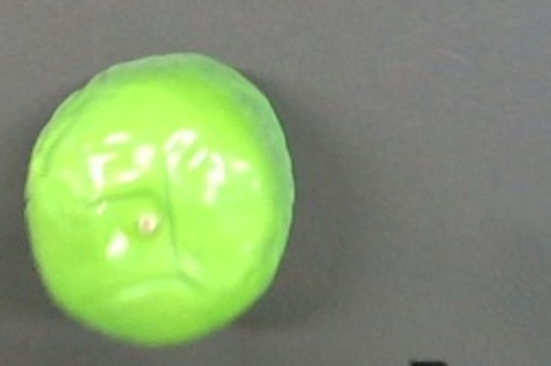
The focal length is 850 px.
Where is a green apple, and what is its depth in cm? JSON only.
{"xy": [157, 184], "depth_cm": 18.9}
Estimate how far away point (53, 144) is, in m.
0.204
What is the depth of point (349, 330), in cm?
26.2
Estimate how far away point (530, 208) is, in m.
0.257
